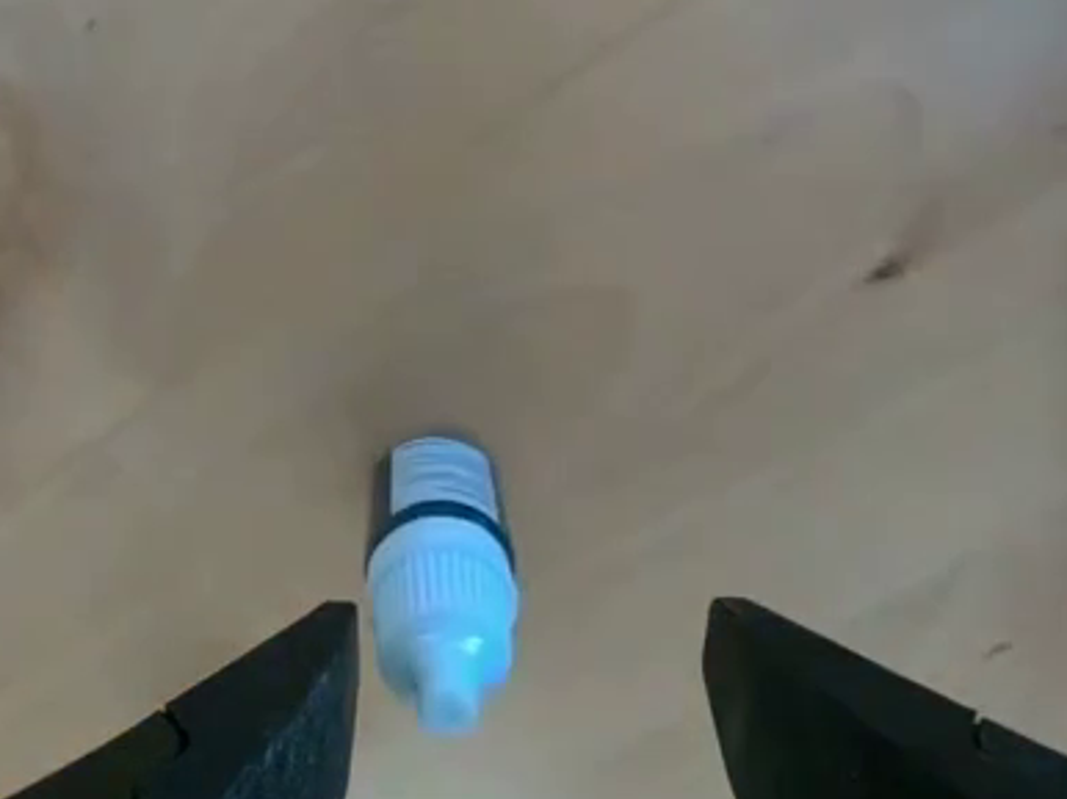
Looking at the picture, what's the actual width of the small food coloring bottle? Tell me briefly.

Maybe 1.7cm.

Looking at this photo, what's the depth of the small food coloring bottle? Tell me briefly.

About 9.7cm from the camera.

